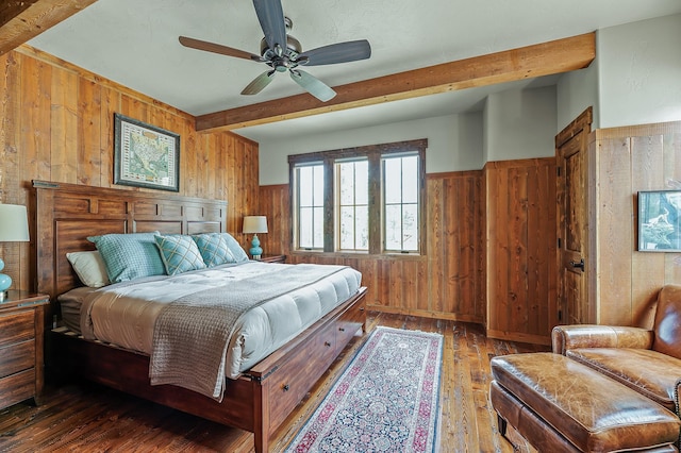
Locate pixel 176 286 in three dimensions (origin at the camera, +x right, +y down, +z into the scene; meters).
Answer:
(-1.26, 0.46, 2.19)

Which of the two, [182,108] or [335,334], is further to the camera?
[182,108]

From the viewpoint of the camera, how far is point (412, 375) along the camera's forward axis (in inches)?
94.3

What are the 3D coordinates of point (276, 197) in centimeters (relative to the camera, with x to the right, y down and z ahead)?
(-113, -51, 500)

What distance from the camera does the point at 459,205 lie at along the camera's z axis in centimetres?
384

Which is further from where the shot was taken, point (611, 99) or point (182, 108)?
point (182, 108)

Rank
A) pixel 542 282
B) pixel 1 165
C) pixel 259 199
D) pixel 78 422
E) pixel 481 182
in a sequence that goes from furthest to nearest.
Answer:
pixel 259 199 > pixel 481 182 > pixel 542 282 > pixel 1 165 > pixel 78 422

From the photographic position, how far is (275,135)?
4727 millimetres

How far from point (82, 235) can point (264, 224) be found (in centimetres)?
227

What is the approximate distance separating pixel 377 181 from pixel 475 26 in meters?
2.37

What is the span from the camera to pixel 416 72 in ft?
8.84

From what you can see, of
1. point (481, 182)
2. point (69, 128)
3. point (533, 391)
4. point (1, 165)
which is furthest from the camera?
point (481, 182)

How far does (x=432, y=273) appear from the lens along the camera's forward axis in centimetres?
396

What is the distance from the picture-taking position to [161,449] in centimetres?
162

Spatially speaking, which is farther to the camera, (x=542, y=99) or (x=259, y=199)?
(x=259, y=199)

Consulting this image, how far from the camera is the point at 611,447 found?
1135mm

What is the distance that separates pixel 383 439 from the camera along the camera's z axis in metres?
1.69

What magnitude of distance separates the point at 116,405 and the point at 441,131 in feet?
14.3

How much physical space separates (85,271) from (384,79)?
319 cm

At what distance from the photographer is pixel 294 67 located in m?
2.08

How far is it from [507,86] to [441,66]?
99 cm

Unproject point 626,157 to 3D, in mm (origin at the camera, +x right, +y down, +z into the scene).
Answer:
(2063, -496, 2062)

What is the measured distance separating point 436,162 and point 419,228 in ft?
3.10
